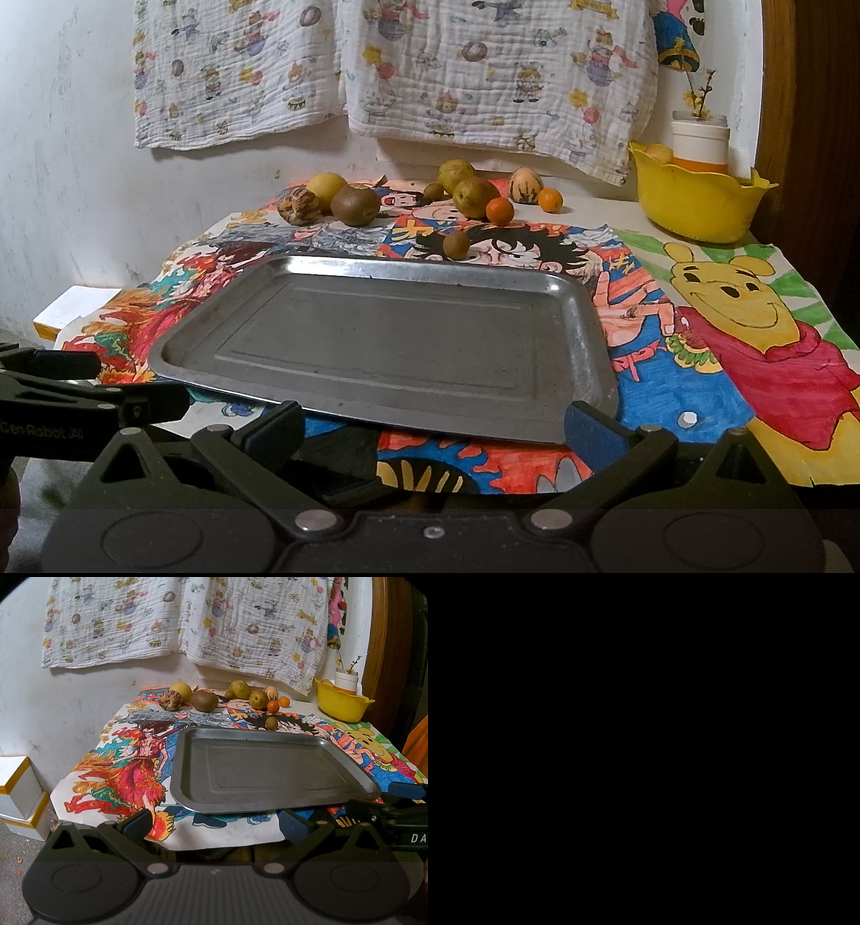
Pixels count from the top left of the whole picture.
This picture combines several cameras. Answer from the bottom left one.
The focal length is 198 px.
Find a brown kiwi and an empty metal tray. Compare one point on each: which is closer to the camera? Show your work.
Brown kiwi: pixel (204, 700), depth ≈ 43.3 cm
Empty metal tray: pixel (267, 805), depth ≈ 19.5 cm
Comparison: 19.5 < 43.3
Answer: empty metal tray
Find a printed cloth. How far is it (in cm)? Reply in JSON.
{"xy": [186, 622], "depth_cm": 44.6}
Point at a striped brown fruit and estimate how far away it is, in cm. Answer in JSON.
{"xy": [170, 699], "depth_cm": 42.0}
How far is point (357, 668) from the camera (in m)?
0.559
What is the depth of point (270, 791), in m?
0.240
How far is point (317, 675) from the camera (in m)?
0.593
